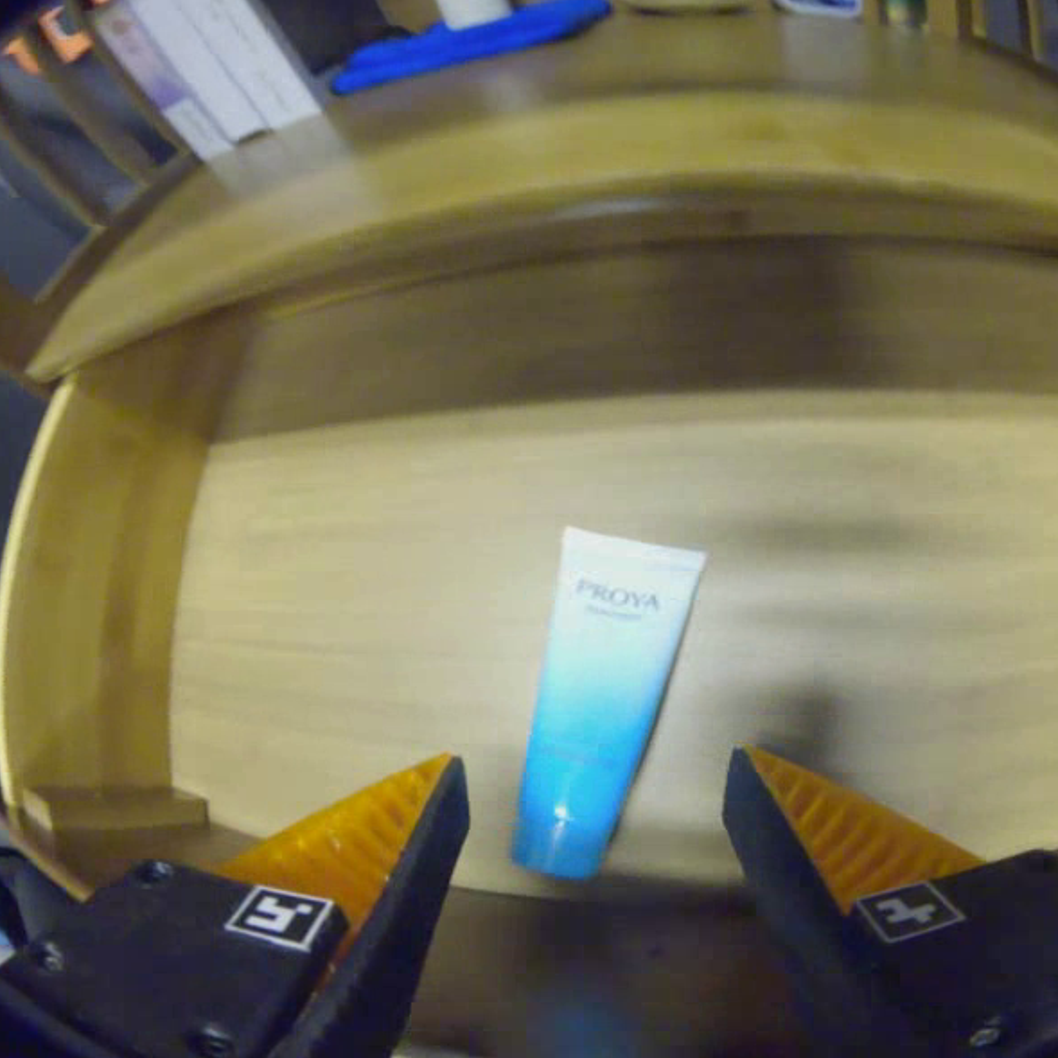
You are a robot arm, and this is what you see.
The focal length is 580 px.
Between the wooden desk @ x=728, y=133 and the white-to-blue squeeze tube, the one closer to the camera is the wooden desk.
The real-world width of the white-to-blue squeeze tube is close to 4.4 cm.
